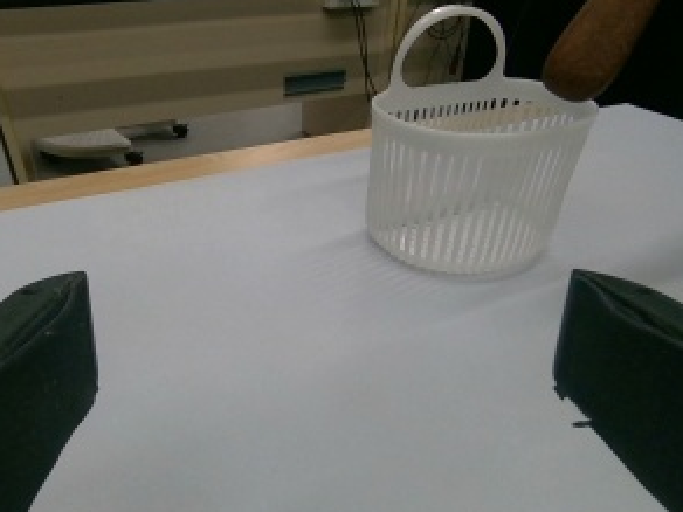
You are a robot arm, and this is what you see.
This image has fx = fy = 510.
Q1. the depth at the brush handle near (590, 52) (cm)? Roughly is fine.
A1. 23 cm.

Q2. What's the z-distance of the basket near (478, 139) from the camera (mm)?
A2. 263 mm.

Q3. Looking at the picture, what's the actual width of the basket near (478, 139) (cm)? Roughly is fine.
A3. 12 cm.

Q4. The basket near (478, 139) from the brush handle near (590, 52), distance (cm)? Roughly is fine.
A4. 6 cm.

